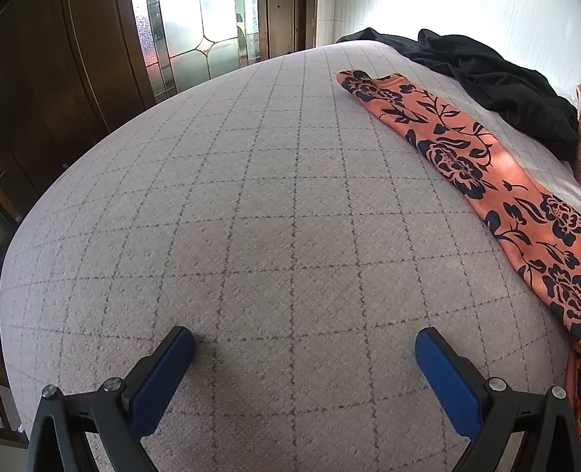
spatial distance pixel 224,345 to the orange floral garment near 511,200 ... 0.246 m
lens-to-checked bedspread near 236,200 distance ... 0.162 m
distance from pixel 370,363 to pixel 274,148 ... 0.164 m
